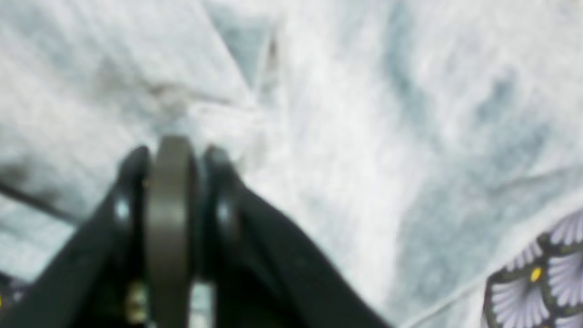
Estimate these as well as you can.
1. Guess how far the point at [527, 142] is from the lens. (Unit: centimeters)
15.6 centimeters.
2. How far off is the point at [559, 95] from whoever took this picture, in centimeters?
15.3 centimeters.
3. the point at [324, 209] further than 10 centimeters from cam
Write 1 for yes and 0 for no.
1
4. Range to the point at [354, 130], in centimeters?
15.5 centimeters.
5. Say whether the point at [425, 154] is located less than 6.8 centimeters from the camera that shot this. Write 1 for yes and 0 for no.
0
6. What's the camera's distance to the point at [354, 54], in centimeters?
14.8 centimeters.
